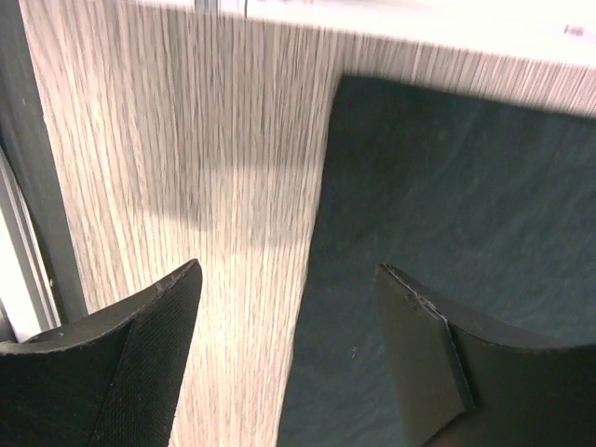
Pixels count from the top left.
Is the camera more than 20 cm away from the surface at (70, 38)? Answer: no
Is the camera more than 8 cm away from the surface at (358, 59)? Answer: yes
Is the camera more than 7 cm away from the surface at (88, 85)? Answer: yes
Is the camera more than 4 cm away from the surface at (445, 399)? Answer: yes
